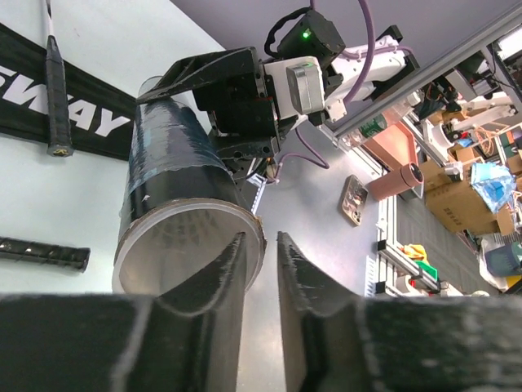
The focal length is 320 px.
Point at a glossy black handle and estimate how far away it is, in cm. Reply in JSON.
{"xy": [13, 249], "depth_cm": 35.2}
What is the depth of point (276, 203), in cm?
67.2
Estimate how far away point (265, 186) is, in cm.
67.1
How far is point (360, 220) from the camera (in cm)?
83.7
